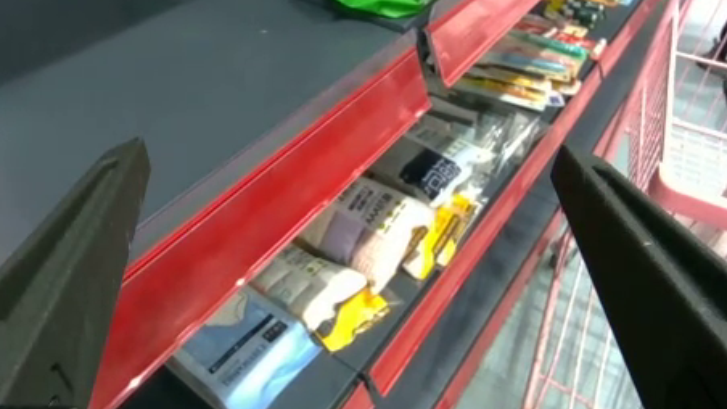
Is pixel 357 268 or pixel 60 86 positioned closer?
pixel 60 86

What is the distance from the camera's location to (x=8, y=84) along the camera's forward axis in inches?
10.52

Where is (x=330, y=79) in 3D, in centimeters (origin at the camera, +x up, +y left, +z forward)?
(6.2, 1.7, 26.3)

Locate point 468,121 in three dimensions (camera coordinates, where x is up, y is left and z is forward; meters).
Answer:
(0.128, -0.160, 0.836)

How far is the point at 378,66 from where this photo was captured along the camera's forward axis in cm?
27.7

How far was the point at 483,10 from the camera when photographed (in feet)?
1.12

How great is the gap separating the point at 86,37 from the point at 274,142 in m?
0.16

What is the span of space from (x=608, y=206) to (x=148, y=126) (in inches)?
7.95

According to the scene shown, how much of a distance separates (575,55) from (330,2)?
0.87m

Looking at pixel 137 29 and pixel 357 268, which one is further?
pixel 357 268

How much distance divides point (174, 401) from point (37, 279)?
0.53 metres

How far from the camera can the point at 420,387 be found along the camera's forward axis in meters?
1.05

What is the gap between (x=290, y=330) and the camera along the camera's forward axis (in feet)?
1.92

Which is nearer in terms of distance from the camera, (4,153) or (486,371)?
(4,153)

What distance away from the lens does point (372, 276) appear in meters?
0.65

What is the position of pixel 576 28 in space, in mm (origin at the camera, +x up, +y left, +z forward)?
(375, -449, 1162)

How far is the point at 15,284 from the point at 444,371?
1066 millimetres

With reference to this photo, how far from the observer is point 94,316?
90 millimetres

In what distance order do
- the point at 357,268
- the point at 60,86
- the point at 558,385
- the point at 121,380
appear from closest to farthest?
the point at 121,380 → the point at 60,86 → the point at 357,268 → the point at 558,385

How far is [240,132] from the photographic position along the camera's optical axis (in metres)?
0.23

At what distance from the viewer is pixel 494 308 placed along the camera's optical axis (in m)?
1.18

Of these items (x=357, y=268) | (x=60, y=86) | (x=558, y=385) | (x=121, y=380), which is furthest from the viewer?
(x=558, y=385)

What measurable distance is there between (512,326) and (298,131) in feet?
3.71
